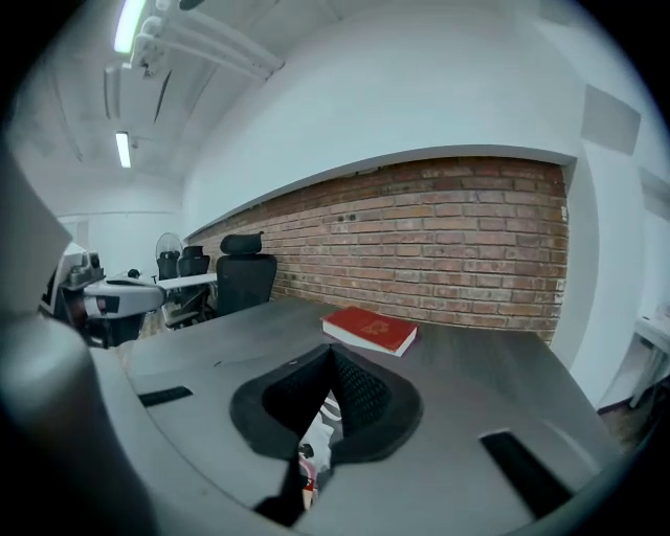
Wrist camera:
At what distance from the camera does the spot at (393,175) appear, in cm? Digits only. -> 69
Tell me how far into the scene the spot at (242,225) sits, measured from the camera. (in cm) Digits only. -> 148
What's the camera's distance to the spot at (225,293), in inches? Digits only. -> 40
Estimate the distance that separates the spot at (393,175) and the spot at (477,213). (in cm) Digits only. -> 42
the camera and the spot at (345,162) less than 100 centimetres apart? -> Yes
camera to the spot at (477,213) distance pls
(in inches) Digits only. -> 20
